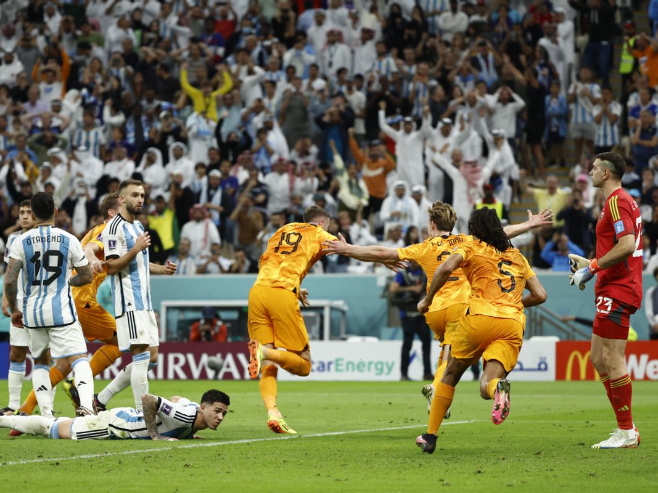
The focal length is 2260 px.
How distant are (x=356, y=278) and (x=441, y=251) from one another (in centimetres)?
2514

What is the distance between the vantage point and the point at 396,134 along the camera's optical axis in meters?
50.0

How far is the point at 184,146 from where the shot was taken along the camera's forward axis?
173ft

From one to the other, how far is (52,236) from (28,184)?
3099 cm

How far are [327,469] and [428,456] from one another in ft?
5.81

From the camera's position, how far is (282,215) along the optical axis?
46939mm

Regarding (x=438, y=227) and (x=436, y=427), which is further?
(x=438, y=227)

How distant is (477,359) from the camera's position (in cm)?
1930

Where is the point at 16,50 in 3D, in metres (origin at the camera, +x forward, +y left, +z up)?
(60.95, 8.40, 5.27)

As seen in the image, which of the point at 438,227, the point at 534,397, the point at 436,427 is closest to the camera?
the point at 436,427

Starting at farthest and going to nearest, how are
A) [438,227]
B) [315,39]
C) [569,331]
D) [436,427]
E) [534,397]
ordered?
[315,39] → [569,331] → [534,397] → [438,227] → [436,427]

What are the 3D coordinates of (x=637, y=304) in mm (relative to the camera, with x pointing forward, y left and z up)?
(19091, -2601, -486)

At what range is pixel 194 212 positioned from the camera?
48.7m

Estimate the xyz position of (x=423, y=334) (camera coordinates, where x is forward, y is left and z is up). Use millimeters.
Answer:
(42217, -1771, -1639)

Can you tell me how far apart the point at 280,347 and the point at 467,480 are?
7692 mm

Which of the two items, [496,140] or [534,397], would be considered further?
[496,140]

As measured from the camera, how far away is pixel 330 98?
53.5 m

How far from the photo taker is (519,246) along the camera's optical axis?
48683 mm

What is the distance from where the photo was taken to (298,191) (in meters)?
49.5

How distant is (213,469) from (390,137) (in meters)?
35.4

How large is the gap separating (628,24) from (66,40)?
1597 centimetres

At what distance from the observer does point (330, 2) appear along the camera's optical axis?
56562mm

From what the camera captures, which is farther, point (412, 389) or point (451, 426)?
point (412, 389)
